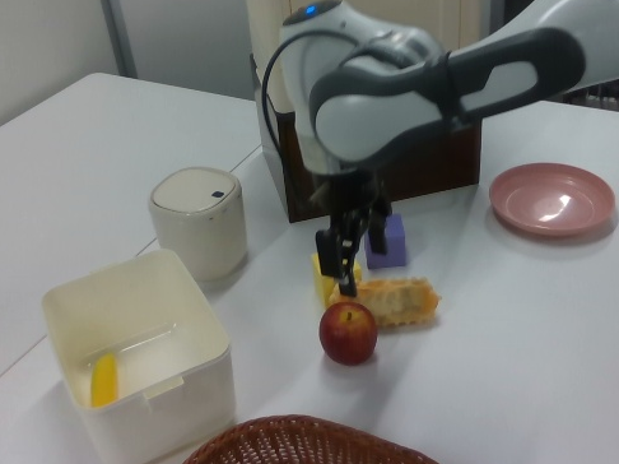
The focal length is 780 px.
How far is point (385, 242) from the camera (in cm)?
100.2
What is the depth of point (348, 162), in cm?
74.4
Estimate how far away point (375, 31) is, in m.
0.790
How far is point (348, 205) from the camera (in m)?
0.893
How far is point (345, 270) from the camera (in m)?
0.917
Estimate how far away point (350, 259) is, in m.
0.921
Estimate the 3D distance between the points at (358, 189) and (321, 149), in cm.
6.9
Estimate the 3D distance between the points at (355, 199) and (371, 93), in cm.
21.7
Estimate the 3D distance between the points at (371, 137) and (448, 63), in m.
0.099
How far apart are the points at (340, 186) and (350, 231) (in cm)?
6.6
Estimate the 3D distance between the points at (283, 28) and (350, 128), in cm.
16.3
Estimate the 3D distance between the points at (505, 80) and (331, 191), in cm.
29.5
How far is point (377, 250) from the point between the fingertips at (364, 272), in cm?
4.3
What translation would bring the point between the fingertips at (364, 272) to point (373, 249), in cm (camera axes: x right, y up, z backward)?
1.4, 2.6, -3.2
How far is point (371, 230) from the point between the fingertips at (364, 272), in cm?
5.5
